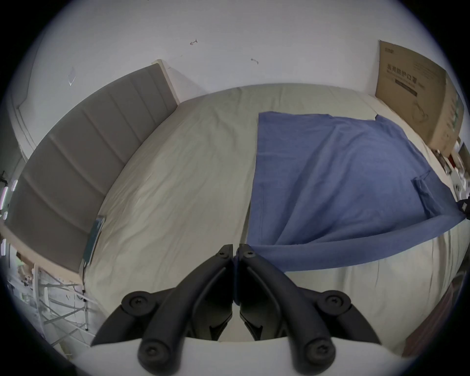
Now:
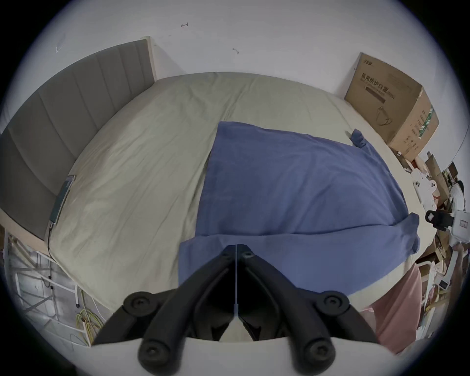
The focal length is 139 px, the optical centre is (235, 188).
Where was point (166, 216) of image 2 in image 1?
hidden
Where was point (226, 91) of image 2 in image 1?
[256, 109]
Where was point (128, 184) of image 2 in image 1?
[160, 240]
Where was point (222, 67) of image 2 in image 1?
[245, 81]
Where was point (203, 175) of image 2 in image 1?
[244, 235]
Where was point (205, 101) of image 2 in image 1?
[234, 126]
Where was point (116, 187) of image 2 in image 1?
[148, 242]
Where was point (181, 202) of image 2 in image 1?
hidden
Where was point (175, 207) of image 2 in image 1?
hidden
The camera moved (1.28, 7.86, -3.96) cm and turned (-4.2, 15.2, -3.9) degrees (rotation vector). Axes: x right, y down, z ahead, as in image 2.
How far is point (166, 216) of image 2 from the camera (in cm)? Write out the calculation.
Match in image 1: hidden, so can't triangulate
Depth ≈ 19.9 cm
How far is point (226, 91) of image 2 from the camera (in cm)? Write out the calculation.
Match in image 1: (256, 109)
Lens distortion: too large to triangulate
Depth ≈ 48.3 cm
